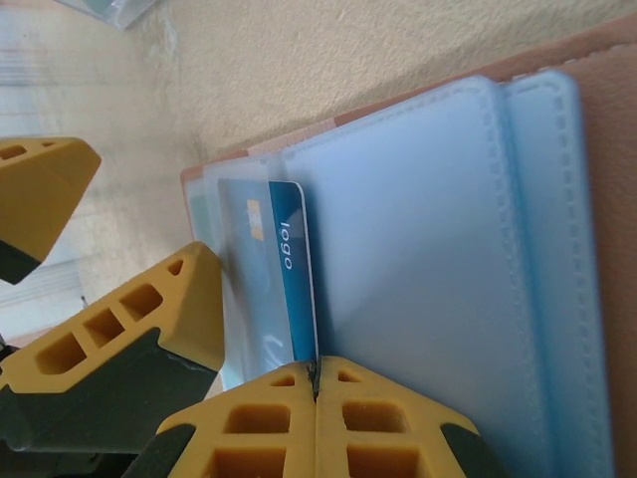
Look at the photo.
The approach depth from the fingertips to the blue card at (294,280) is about 13 mm.
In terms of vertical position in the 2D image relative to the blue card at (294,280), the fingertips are further down.
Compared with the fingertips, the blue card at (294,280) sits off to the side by 6 mm to the left.
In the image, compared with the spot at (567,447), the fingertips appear higher.
